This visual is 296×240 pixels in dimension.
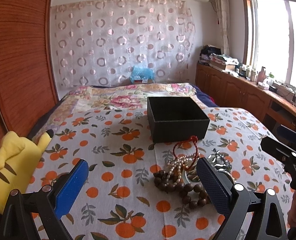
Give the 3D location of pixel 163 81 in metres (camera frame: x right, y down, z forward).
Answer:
(0.261, -0.647, 2.189)

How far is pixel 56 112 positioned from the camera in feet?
2.78

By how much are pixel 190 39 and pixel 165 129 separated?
7.276 feet

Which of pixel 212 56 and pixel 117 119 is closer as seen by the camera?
pixel 117 119

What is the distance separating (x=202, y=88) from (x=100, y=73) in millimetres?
1704

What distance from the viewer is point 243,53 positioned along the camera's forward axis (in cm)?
144.2

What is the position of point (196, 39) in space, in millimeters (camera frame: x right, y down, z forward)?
(852, -1379, 1900)

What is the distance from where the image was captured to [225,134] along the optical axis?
0.32 metres

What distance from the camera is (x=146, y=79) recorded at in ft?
6.36

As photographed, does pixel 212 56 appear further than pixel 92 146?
Yes

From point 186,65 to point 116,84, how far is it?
1219mm

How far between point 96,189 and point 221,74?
1940 mm

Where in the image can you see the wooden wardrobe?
(18, 61)

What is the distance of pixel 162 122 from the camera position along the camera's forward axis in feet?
0.86

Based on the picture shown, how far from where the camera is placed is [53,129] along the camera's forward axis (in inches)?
24.68

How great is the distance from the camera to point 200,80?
2121mm

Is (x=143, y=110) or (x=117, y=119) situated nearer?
(x=117, y=119)

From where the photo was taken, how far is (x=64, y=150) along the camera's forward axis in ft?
0.84
